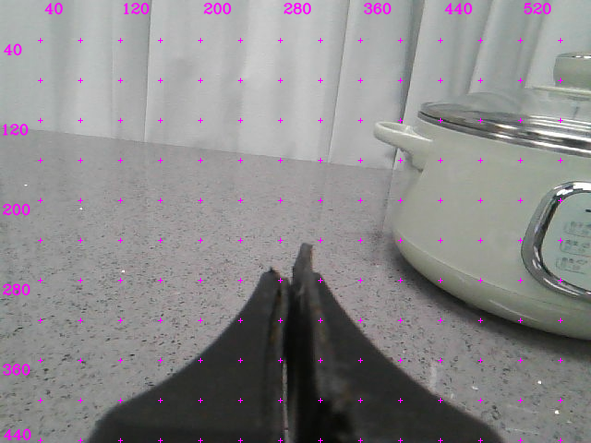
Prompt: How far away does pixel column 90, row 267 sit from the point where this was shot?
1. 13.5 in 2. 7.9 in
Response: 1. 13.5 in

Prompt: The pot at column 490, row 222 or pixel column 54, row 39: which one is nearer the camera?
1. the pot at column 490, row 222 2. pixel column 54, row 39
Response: 1. the pot at column 490, row 222

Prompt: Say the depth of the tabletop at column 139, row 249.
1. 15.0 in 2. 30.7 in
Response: 1. 15.0 in

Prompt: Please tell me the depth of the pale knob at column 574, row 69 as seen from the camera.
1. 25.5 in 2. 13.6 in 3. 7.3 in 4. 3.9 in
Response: 2. 13.6 in

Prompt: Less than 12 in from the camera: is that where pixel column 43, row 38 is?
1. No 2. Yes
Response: 1. No

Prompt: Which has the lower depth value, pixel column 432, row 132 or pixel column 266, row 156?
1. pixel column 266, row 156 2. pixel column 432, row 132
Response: 2. pixel column 432, row 132

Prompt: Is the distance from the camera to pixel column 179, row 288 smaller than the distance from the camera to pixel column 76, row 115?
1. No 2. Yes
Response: 2. Yes

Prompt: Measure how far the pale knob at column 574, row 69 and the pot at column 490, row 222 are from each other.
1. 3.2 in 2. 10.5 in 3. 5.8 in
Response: 3. 5.8 in

